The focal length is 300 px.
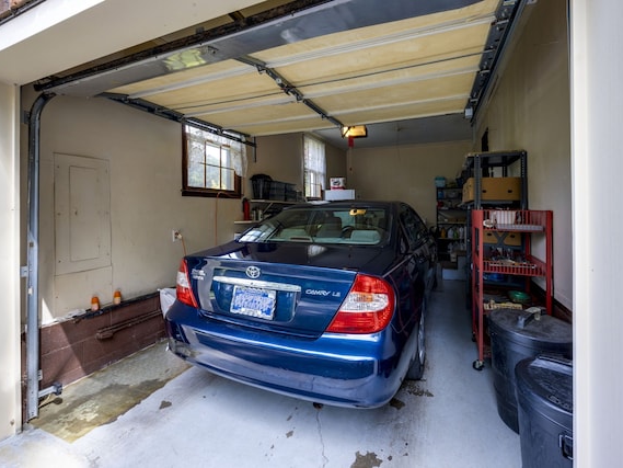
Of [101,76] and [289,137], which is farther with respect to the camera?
[289,137]

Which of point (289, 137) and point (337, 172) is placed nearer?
point (289, 137)

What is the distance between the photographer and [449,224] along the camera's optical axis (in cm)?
773

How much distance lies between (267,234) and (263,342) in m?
1.00

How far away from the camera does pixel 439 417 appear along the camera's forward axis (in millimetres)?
1840

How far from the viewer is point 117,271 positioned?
281cm

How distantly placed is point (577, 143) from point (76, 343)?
3265 millimetres

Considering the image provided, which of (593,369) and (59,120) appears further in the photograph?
(59,120)

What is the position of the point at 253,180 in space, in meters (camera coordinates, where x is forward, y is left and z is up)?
(4.62, 0.88, 0.83)

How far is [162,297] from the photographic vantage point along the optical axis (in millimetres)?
2990

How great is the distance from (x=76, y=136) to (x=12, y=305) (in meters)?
1.38

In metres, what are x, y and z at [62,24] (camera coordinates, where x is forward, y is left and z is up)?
(1.31, 1.05, 0.89)

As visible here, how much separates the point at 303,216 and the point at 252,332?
1.14m

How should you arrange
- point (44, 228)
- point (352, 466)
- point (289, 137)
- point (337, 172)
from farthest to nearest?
point (337, 172) → point (289, 137) → point (44, 228) → point (352, 466)

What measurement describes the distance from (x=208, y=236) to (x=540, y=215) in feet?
11.3

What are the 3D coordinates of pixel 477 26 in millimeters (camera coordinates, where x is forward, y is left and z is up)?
(1604, -918, 1138)

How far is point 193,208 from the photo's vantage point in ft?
11.9

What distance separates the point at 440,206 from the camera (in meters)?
7.68

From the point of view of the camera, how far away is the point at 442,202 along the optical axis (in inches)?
300

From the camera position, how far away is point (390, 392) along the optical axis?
1454mm

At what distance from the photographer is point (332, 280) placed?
4.91 ft

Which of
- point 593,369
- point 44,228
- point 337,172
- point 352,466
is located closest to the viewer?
point 593,369

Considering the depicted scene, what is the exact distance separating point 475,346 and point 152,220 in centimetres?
343
